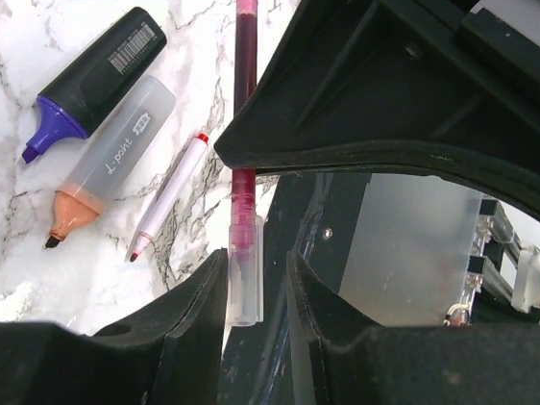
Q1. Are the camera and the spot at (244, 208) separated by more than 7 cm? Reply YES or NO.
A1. YES.

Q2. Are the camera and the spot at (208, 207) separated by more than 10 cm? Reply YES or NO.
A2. YES.

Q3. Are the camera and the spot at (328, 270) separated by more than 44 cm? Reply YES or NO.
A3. NO.

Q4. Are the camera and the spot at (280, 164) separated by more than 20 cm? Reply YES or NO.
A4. NO.

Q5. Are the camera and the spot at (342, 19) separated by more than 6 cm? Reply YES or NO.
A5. YES.

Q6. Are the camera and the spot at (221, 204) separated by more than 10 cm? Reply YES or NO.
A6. YES.

